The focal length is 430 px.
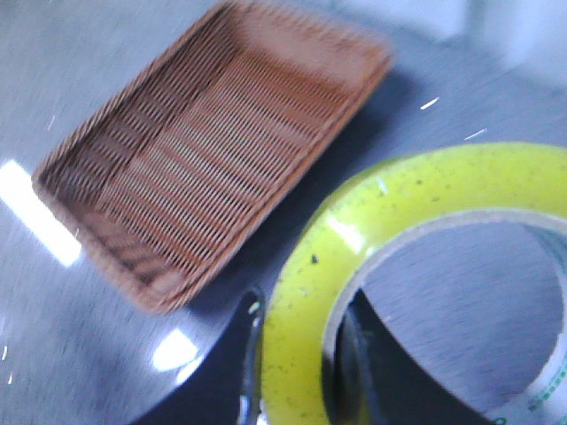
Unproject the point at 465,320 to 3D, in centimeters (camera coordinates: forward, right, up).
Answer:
(34.4, 14.0, -9.2)

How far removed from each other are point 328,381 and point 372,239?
0.087ft

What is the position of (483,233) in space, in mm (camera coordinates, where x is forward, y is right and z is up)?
(375, 168, -26)

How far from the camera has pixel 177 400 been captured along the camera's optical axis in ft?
0.23

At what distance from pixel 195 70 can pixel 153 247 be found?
222 mm

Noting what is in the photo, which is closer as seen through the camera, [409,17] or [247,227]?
[247,227]

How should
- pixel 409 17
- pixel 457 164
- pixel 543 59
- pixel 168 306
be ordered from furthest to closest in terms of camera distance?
pixel 409 17 → pixel 543 59 → pixel 168 306 → pixel 457 164

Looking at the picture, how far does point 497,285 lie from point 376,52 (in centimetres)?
23.6

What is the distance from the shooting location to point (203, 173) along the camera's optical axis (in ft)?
1.52

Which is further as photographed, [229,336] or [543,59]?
[543,59]

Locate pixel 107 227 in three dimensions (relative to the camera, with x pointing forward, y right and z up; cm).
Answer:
(44.4, -18.3, -2.5)

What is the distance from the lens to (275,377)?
86mm

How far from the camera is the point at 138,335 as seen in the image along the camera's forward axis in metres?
0.41

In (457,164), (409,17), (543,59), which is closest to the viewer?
(457,164)

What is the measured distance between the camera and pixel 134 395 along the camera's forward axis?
0.38 meters

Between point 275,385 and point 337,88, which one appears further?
point 337,88

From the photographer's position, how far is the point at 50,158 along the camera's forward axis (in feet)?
1.48

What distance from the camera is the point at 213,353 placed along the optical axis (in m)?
0.08

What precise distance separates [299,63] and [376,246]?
440 millimetres

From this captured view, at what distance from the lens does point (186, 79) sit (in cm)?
51.5

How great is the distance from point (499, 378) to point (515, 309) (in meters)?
0.06

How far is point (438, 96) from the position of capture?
1.496 feet

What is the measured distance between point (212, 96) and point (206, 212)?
158mm
